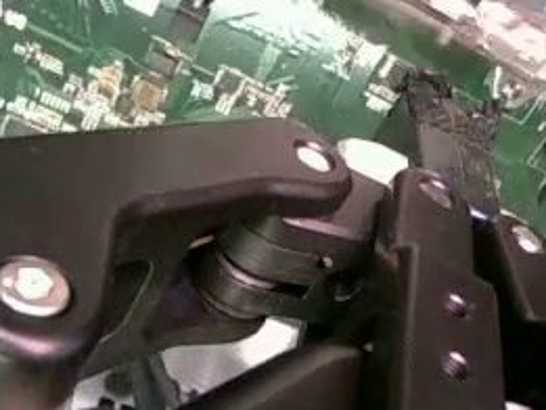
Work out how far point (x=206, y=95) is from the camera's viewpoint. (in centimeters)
Estimated at 20.7 centimeters.
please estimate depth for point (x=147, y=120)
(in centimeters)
Depth: 21.3 centimeters.
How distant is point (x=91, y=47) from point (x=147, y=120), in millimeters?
22 millimeters
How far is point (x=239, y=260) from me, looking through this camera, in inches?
Depth: 4.3 inches.
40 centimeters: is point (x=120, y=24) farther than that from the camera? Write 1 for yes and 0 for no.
0
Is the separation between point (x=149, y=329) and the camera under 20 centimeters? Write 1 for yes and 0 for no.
1
